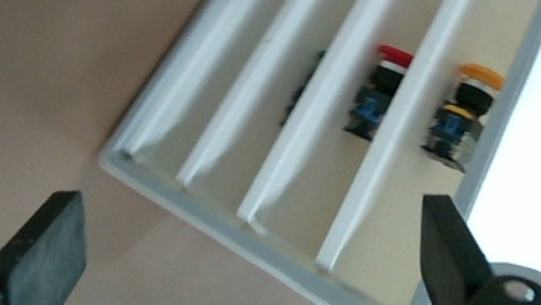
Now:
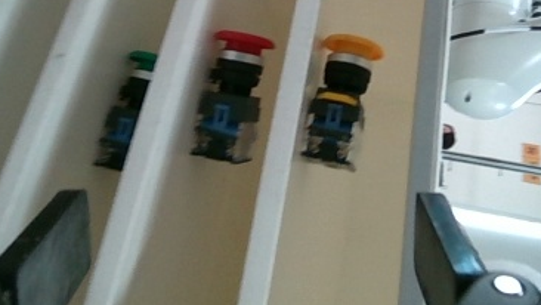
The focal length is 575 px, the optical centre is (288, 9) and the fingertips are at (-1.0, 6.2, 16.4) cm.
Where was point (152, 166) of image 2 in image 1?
[305, 127]
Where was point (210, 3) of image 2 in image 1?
[378, 23]
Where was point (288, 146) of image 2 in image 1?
[393, 134]
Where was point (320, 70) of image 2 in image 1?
[450, 87]
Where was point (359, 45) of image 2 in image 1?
[488, 75]
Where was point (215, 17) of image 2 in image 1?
[382, 34]
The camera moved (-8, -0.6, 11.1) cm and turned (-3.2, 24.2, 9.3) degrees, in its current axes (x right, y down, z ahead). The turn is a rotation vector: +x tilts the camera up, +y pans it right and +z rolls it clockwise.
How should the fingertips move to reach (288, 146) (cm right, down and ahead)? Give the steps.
In image 1: (393, 134)
Lens distortion: small
Corrected for the turn = (393, 134) rotated by (3.2, -24.2, -9.3) degrees = (164, 103)
Shift in x = 164 - 288 = -124 px
Pixels from centre = 164 - 288 = -124 px
Depth = (focal length × move right - pixels from centre × move ahead) / shift = (575 × (-8) - (-124) × 11.1) / (-124) = (-4600 - (-1376.4)) / (-124) = -3223.6 / (-124) = 26.0 cm
Right of the camera = (x - centre x) × depth / focal length = (288 - 288) × 26.0 / 575 = 0.0 cm
Down from the camera = (y - centre y) × depth / focal length = (146 - 9) × 26.0 / 575 = 6.2 cm
From the fingertips = (right, down, depth) - fingertips = (0.0, 6.2, 26.0) - (-1.0, 6.2, 16.4) = (1.0, 0.0, 9.6) cm
Between the fingers? no
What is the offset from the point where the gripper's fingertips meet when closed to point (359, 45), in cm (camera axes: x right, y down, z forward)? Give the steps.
In image 1: (488, 75)
Lens distortion: small
Corrected for the turn = (488, 75) rotated by (3.2, -24.2, -9.3) degrees = (243, 28)
Shift in x = 243 - 359 = -116 px
Pixels from centre = 243 - 288 = -45 px
Depth = (focal length × move right - pixels from centre × move ahead) / shift = (575 × (-8) - (-45) × 11.1) / (-116) = (-4600 - (-499.5)) / (-116) = -4100.5 / (-116) = 35.3 cm
Right of the camera = (x - centre x) × depth / focal length = (359 - 288) × 35.3 / 575 = 4.4 cm
Down from the camera = (y - centre y) × depth / focal length = (45 - 9) × 35.3 / 575 = 2.2 cm
From the fingertips = (right, down, depth) - fingertips = (4.4, 2.2, 35.3) - (-1.0, 6.2, 16.4) = (5.4, -4.0, 18.9) cm
Between the fingers? no
